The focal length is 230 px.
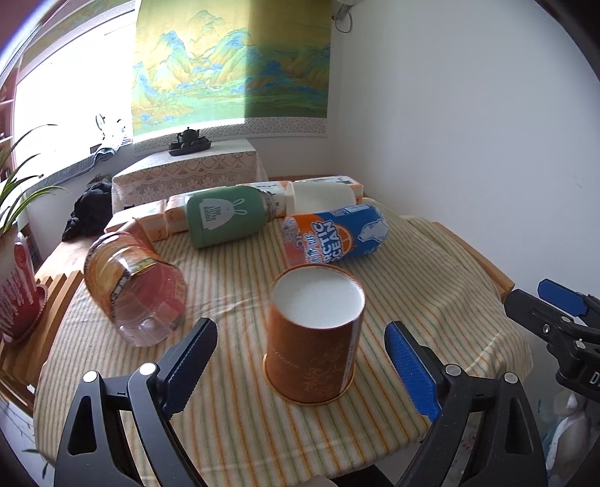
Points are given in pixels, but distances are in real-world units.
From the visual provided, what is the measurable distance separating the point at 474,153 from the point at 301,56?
1.364 metres

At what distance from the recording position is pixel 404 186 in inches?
42.65

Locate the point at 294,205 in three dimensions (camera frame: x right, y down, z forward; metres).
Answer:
(-0.009, -0.067, 0.313)

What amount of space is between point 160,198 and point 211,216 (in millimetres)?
845

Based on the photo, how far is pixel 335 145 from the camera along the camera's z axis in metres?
1.699

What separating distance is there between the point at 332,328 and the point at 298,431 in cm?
9.1

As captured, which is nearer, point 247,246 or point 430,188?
point 247,246

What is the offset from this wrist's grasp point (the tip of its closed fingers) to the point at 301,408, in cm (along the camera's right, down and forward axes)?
(0.1, 7.7, 1.0)

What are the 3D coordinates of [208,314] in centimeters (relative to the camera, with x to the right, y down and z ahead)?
(-9.2, 5.9, 21.2)

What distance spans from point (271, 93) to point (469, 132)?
130.4cm

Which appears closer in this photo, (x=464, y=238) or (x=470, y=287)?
(x=470, y=287)

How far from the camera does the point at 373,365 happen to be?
0.561ft

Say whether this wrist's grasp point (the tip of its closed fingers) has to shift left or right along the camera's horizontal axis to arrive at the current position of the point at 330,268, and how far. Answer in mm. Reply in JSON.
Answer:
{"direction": "right", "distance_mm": 19}

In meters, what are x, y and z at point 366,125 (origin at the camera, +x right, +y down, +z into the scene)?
(0.416, -0.823, 1.262)

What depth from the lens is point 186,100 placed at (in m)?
1.177

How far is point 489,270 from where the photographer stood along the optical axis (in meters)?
0.322

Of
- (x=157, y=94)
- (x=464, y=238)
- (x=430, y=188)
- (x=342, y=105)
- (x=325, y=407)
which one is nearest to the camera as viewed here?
(x=325, y=407)

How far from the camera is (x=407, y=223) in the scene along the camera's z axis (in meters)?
0.383

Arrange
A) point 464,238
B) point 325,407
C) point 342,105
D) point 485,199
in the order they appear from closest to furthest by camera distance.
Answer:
1. point 325,407
2. point 485,199
3. point 464,238
4. point 342,105

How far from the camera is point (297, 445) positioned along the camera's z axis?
116mm

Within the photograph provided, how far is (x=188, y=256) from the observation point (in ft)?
0.956

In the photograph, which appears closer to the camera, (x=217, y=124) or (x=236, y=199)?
(x=236, y=199)

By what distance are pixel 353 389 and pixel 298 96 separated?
5.812 feet

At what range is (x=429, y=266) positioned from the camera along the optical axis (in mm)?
282

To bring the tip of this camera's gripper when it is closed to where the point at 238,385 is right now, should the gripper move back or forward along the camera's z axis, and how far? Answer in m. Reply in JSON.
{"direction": "forward", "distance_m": 0.023}

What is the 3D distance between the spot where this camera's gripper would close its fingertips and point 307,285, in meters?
0.018

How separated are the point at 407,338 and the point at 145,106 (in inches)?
72.94
